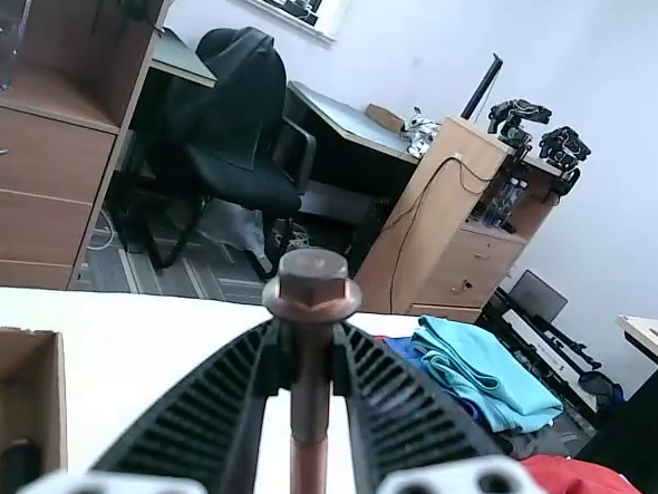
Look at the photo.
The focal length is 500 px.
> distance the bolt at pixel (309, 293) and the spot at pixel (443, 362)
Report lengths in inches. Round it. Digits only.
20
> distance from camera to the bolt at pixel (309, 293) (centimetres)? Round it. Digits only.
12
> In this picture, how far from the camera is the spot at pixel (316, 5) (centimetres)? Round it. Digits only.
254
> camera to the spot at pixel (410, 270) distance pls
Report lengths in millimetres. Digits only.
2213
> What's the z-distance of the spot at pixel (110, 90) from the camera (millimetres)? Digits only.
1543
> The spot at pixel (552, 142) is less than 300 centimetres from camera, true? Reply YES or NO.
YES.
